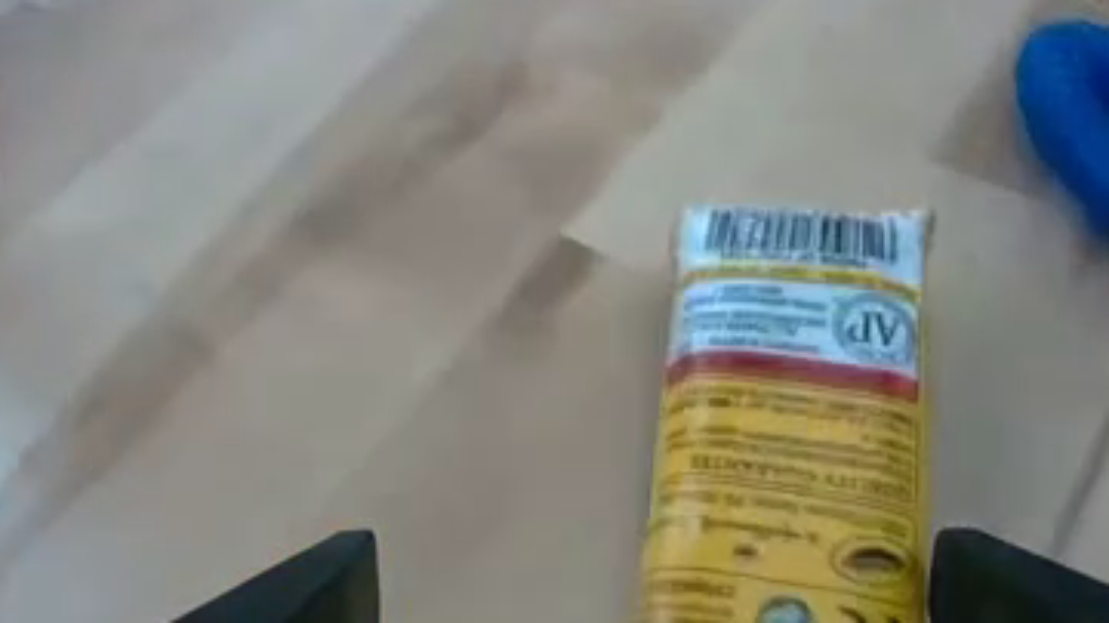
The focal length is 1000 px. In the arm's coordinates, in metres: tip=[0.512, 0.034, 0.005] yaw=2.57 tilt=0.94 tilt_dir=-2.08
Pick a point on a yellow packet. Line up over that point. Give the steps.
Yellow packet: pixel (790, 596)
Where the gripper would land: (661, 566)
Error right in the picture ~ 0.014 m
Error up in the picture ~ -0.004 m
Picture right, in the arm's axes = (cos(yaw), sin(yaw)) = (cos(2.57), sin(2.57)) = (-0.841, 0.541)
Picture up, in the arm's axes = (-sin(yaw), cos(yaw)) = (-0.541, -0.841)
Move = error right * picture right + error up * picture up = 0.014 * (-0.841, 0.541) + (-0.004) * (-0.541, -0.841) = (-0.010, 0.011) m
Target = tip + move = (0.512, 0.034) + (-0.010, 0.011) = (0.502, 0.045) m
Distance to move = sqrt((-0.010)**2 + 0.011**2) = 0.015 m
Lined up before the move (within 0.02 m)? 0.015 < 0.02, so yes
